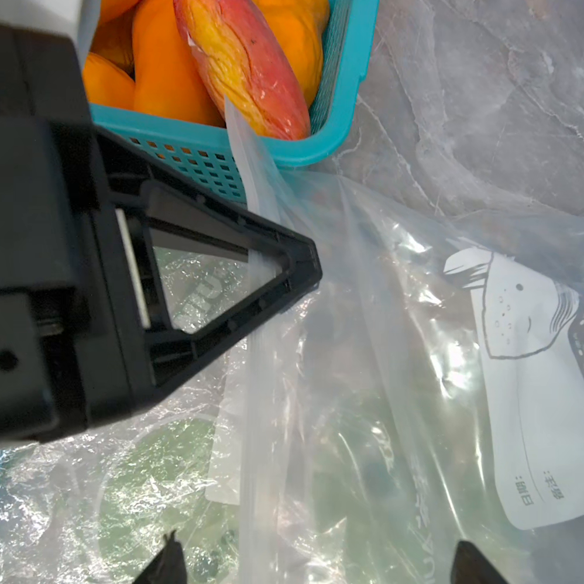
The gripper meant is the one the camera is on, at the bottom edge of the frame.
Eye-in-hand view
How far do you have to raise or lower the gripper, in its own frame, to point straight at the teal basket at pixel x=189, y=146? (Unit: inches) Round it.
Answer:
up by 3 in
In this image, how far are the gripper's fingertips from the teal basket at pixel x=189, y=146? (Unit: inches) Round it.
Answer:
about 8 in
